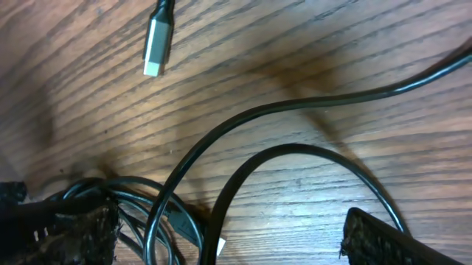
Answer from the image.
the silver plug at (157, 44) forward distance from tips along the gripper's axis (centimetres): 6.0
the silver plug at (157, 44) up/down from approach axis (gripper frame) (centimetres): up by 6.1
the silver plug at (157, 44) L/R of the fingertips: left
